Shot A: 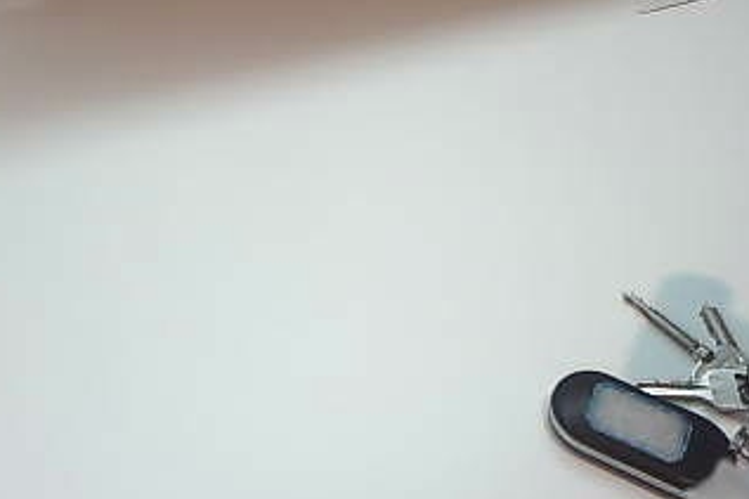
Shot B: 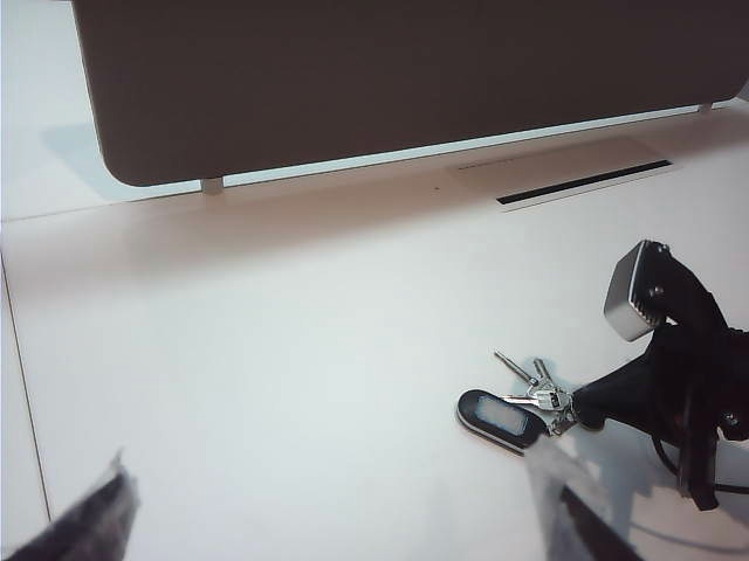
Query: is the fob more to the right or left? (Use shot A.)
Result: Right.
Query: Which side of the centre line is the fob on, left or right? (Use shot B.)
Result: Right.
